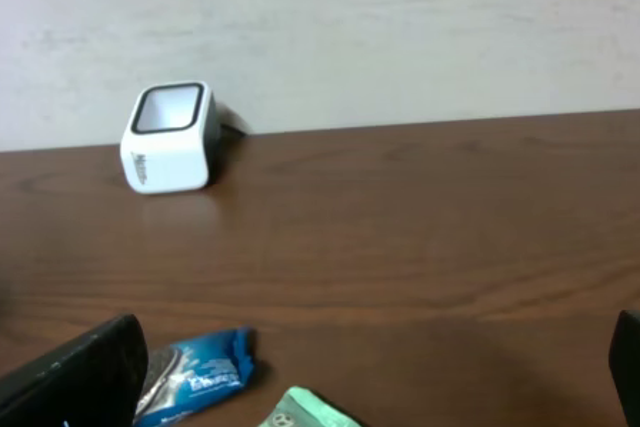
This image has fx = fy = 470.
**If you scatter-plot the objects' pixel coordinates on matplotlib's default y-up axes without inverting them, which of the boxy white scanner or the pale green packet at [307, 424] is plotted lower? Format: JSON**
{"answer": "the boxy white scanner"}

**Is a leftward move in the image the correct choice for getting from the boxy white scanner to the pale green packet at [307, 424]? Format: JSON**
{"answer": "no"}

**Between the boxy white scanner and the pale green packet at [307, 424], which would max() with key set to pixel x return, the boxy white scanner or the pale green packet at [307, 424]? Format: JSON**
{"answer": "the pale green packet"}

**If the camera focused exactly on the pale green packet at [307, 424], would the boxy white scanner be blurred because it lies in front of the focus or behind the focus? Format: JSON**
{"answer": "behind the focus"}

**If I slice the image with a vertical cut through the gripper, which piece, right or left, would contain the blue Oreo packet at [199, 369]? Format: JSON**
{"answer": "left"}

